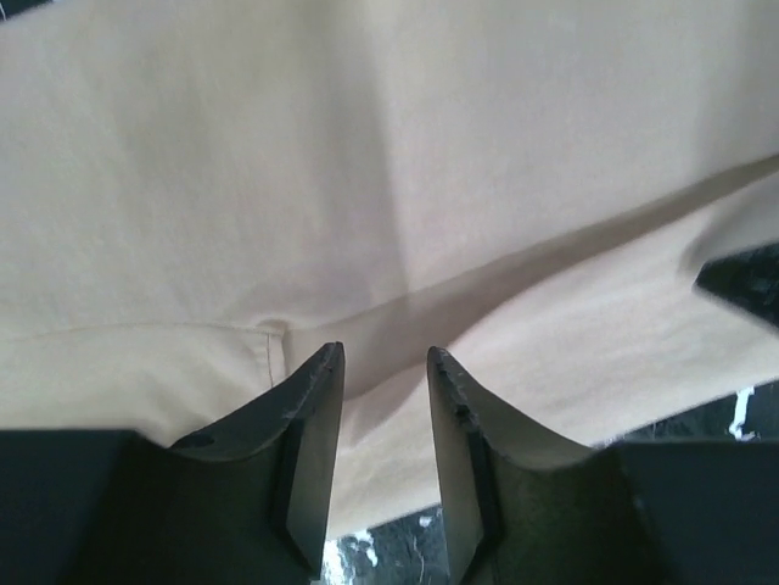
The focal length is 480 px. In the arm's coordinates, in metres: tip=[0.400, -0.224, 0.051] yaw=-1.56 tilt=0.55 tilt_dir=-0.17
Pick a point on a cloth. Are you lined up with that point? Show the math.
Cloth: pixel (245, 183)
Spot straight below the gripper: (375, 317)
Offset right in the image ~ -0.044 m
Offset up in the image ~ 0.050 m
Image right, in the arm's axes = (cos(yaw), sin(yaw)) = (cos(-1.56), sin(-1.56)) = (0.011, -1.000)
Image up, in the arm's axes = (-sin(yaw), cos(yaw)) = (1.000, 0.011)
Move = offset right * image right + offset up * image up = -0.044 * (0.011, -1.000) + 0.050 * (1.000, 0.011) = (0.050, 0.045) m
Target = tip + move = (0.400, -0.224) + (0.050, 0.045) = (0.450, -0.179) m
Distance to move = sqrt(0.050**2 + 0.045**2) = 0.067 m
Lined up (within 0.02 m)? 0.067 >= 0.02, so no
